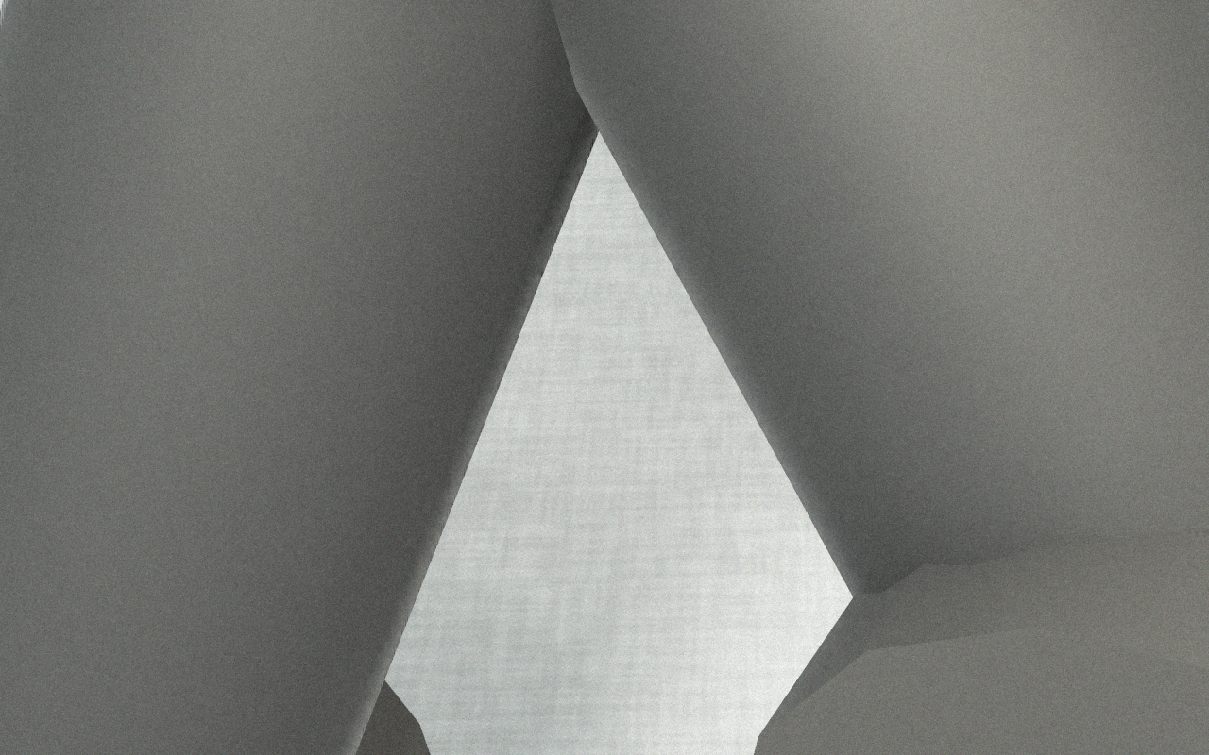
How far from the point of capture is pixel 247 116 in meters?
0.300

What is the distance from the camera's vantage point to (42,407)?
32.5cm

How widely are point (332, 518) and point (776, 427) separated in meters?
0.058

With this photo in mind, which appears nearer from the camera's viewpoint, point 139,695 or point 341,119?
point 341,119

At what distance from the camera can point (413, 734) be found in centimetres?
42.3

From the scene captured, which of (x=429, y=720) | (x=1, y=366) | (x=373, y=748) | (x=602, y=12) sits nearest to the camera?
(x=602, y=12)

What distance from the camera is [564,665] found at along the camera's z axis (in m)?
0.657

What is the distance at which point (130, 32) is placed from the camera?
0.301m

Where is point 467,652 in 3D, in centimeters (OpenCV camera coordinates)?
(-3.4, 6.9, 66.3)

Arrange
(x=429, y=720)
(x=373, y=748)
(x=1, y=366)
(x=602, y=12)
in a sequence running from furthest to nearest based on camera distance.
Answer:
1. (x=429, y=720)
2. (x=373, y=748)
3. (x=1, y=366)
4. (x=602, y=12)

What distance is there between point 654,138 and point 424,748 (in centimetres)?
15.8

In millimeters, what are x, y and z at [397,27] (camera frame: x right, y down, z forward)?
(-23, -39, 294)

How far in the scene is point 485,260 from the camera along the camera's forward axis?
32.2cm

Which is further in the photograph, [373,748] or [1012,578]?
[373,748]

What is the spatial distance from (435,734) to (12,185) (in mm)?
338

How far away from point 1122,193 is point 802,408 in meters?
0.046

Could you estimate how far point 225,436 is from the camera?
1.052ft

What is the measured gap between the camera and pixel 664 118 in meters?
0.295

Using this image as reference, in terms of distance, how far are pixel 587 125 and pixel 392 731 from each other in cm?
13.1

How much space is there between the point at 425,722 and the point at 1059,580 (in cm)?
36.8

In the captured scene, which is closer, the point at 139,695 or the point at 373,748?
the point at 139,695

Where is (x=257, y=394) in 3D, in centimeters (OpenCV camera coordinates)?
(-4.1, 0.2, 31.8)

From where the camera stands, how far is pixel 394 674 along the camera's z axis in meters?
0.658
